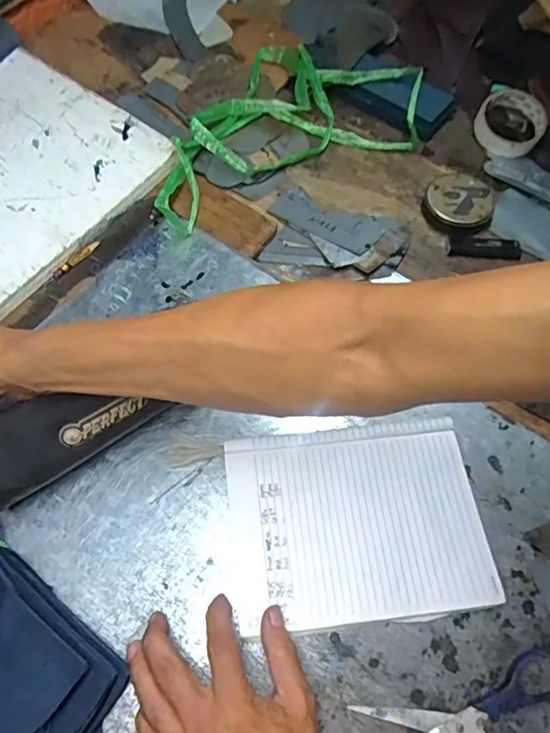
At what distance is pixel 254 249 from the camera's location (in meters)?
0.551

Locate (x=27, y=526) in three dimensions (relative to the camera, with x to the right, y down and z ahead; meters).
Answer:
(-0.198, 0.128, 0.415)

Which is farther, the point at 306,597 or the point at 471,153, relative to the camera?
the point at 471,153

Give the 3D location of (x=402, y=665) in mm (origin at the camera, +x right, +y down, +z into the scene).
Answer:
(93, 217, 377)

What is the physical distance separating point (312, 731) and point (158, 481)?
0.689 feet

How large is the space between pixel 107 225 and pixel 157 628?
15.23 inches

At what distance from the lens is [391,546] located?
40.9 centimetres

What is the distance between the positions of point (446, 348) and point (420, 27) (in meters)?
0.699

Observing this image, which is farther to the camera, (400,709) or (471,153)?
(471,153)

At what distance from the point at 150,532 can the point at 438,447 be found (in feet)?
0.812

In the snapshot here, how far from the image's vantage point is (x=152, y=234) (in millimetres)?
549

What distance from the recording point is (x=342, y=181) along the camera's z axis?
625mm

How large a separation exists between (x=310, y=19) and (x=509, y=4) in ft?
0.925

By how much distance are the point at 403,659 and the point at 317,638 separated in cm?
6.5

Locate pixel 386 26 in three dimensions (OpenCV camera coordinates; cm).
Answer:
(16.2, -49.0, 74.8)

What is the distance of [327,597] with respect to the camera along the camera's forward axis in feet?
1.287

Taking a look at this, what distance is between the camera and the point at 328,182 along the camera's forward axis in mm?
622

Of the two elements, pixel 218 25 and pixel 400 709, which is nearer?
pixel 400 709

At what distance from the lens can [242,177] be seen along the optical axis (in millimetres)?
605

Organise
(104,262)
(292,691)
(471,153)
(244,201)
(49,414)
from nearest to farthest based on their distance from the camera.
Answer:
1. (292,691)
2. (49,414)
3. (104,262)
4. (244,201)
5. (471,153)

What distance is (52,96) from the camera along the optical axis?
1.957 feet

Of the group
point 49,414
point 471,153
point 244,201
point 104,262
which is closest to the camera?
point 49,414

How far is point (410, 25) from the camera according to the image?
744 millimetres
